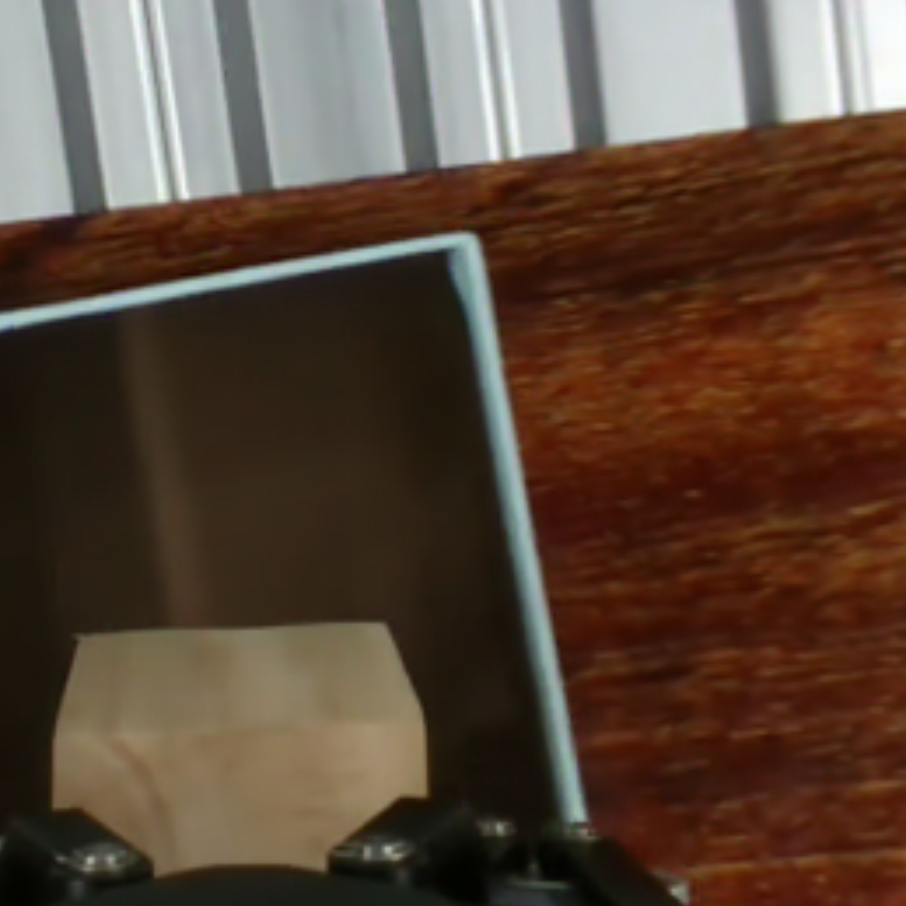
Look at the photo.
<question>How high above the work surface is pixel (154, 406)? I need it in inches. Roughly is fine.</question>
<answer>0 in</answer>
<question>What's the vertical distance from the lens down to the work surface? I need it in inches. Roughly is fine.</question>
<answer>15 in</answer>
